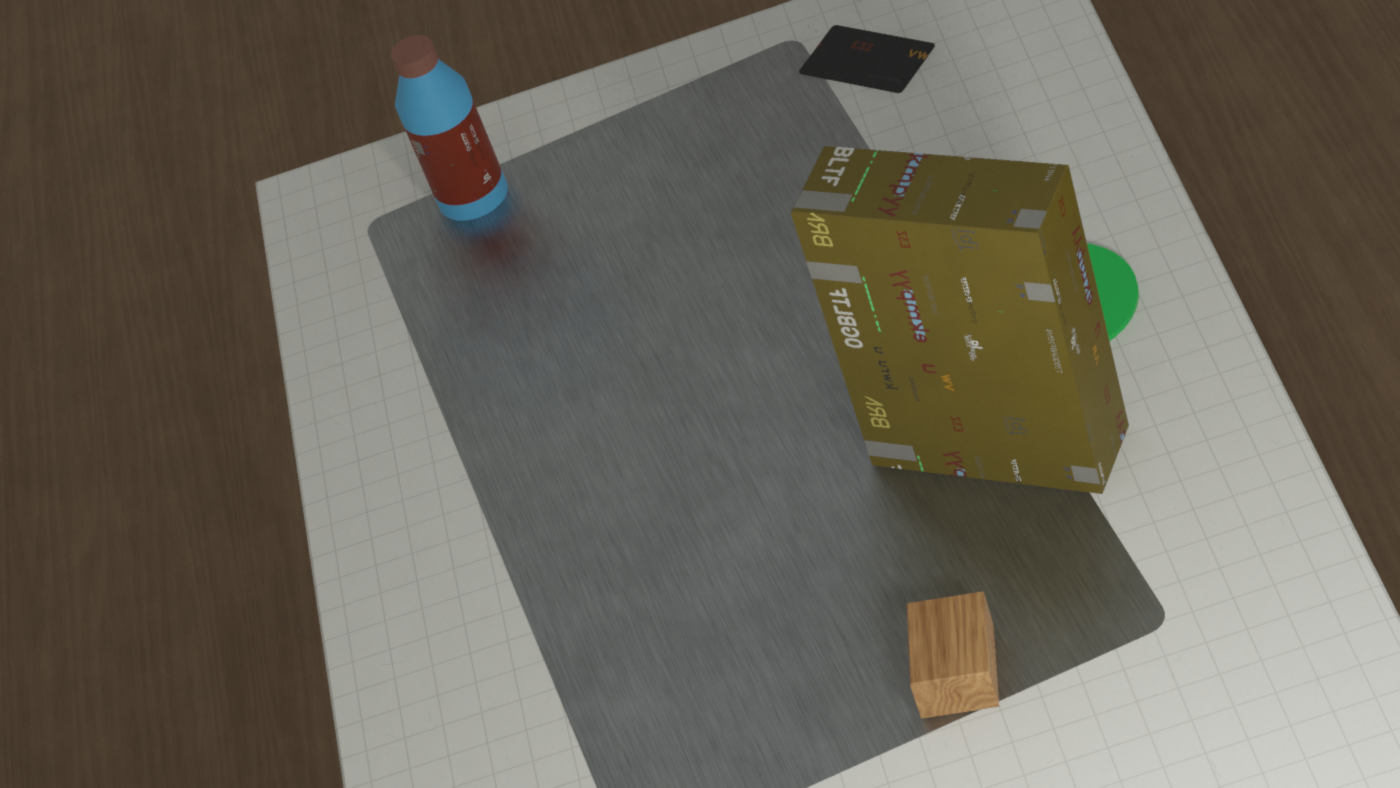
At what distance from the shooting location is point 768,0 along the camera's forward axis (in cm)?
328.0

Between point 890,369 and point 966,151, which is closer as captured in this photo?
point 890,369

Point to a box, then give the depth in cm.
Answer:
(964, 315), 175.9 cm

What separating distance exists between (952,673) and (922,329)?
204mm

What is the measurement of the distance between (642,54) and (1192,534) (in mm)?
648

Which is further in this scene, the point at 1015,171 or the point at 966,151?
the point at 966,151

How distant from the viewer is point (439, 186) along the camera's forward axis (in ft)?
7.040

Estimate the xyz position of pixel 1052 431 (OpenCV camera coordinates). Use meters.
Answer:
(0.209, 0.022, 1.809)

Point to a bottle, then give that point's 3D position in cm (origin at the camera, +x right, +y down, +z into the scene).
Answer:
(446, 132), at (-17.5, -18.1, 210.7)

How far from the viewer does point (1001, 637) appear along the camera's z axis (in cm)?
178.1

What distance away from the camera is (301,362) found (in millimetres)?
2106

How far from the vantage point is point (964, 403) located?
1.820 metres

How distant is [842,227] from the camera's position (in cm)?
174.1

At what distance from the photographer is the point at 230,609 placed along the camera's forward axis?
2.857 m

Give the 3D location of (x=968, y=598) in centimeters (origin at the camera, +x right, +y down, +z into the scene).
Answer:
(15.5, 11.8, 176.4)

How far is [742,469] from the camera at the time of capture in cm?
192.8

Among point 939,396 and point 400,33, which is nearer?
point 939,396

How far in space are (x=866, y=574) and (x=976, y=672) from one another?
13.7cm

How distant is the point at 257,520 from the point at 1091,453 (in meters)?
1.301
